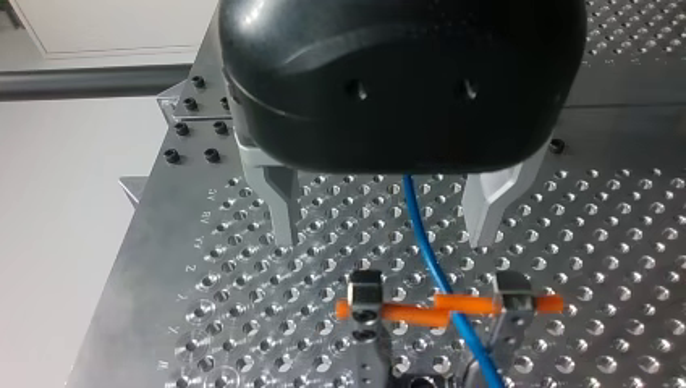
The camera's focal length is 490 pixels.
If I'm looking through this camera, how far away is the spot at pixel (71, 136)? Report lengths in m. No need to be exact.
I'd say 1.50 m.
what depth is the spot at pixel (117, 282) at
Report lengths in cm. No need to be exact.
The depth is 29 cm.
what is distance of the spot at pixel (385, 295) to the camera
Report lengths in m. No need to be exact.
Depth: 0.27 m.
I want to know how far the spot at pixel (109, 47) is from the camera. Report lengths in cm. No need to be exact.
I'd say 169 cm.
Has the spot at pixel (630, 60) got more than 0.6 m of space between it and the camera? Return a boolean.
False
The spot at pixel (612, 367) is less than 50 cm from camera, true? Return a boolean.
True
